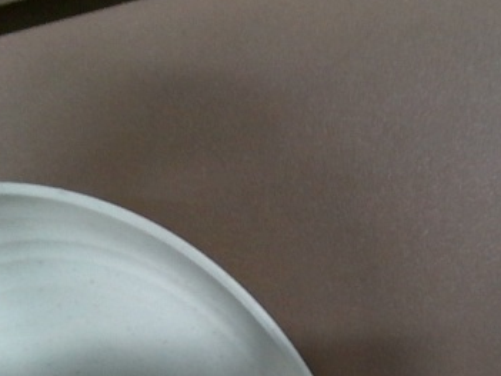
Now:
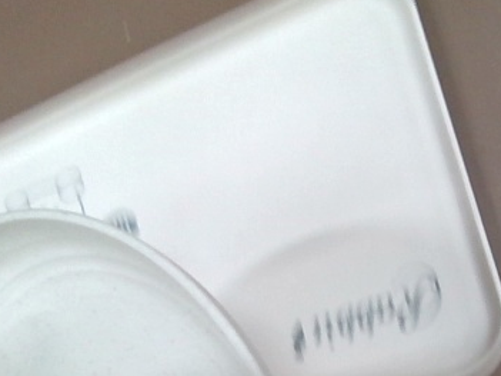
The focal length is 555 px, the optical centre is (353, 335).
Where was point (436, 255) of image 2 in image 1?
out of view
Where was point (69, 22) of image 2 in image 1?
out of view
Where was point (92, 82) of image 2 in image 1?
out of view
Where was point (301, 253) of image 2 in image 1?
out of view
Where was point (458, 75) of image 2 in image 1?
out of view
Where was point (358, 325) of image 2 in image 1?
out of view
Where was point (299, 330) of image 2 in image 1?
out of view
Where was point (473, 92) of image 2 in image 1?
out of view
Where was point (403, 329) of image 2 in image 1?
out of view
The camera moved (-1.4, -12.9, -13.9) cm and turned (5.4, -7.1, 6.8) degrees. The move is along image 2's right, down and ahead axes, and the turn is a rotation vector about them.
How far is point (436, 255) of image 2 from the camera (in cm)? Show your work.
Same point in image 1: out of view, so can't triangulate
Depth by eye ~ 28.2 cm
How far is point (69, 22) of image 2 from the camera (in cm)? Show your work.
Same point in image 1: out of view, so can't triangulate
Depth by eye ~ 33.0 cm
